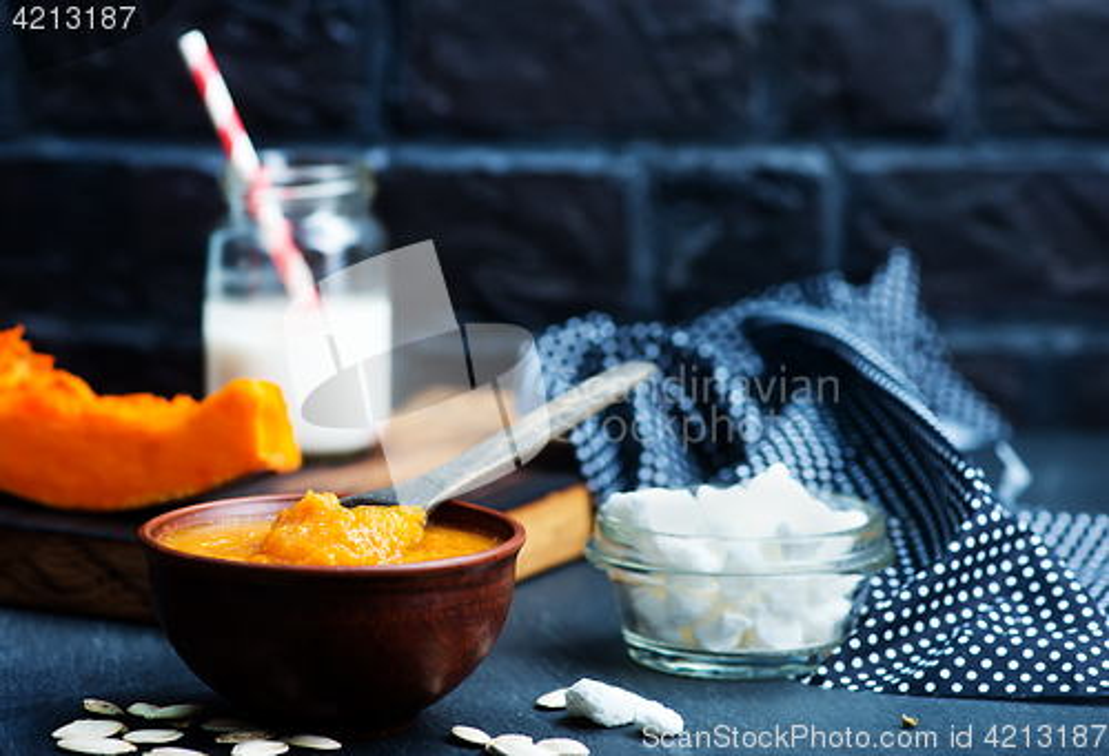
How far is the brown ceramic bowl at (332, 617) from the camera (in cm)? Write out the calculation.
Edge pixels: (148, 581), (513, 598)
True size parallel to the image plane ~ 10.5 cm
Size in the image = sqrt((513 - 148)**2 + (598 - 581)**2) = 365 px
Focal length ~ 2410 px
Depth = focal length * true size / size in the image = 2410 * 10.5 / 365 = 69.3 cm
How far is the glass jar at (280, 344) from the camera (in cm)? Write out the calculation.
Edge pixels: (305, 154), (305, 454)
True size parallel to the image plane ~ 11.6 cm
Size in the image = 454 - 154 = 300 px
Depth = focal length * true size / size in the image = 2410 * 11.6 / 300 = 93.2 cm
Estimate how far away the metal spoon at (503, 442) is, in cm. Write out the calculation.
Edge pixels: (348, 507), (649, 363)
True size parallel to the image plane ~ 11.0 cm
Size in the image = sqrt((649 - 348)**2 + (507 - 363)**2) = 334 px
Depth = focal length * true size / size in the image = 2410 * 11.0 / 334 = 79.4 cm
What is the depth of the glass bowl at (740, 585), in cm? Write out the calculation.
Edge pixels: (587, 556), (885, 527)
True size parallel to the image plane ~ 9.5 cm
Size in the image = sqrt((885 - 587)**2 + (556 - 527)**2) = 299 px
Depth = focal length * true size / size in the image = 2410 * 9.5 / 299 = 76.6 cm
